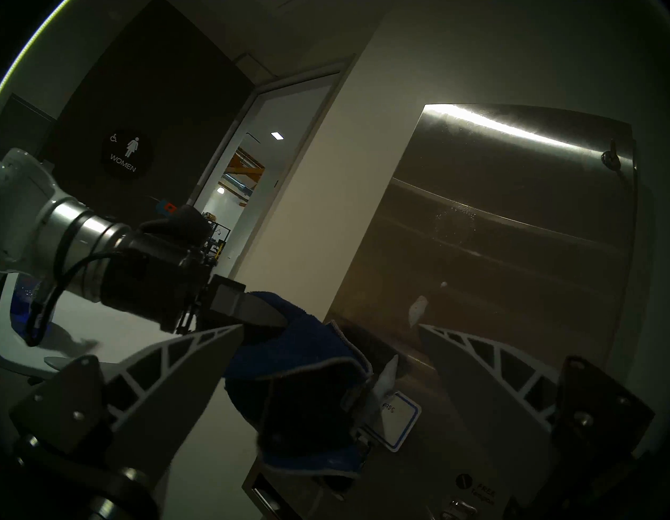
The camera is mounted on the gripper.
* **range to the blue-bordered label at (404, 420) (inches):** 10.2
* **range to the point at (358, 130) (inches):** 21.3
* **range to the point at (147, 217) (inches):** 57.1
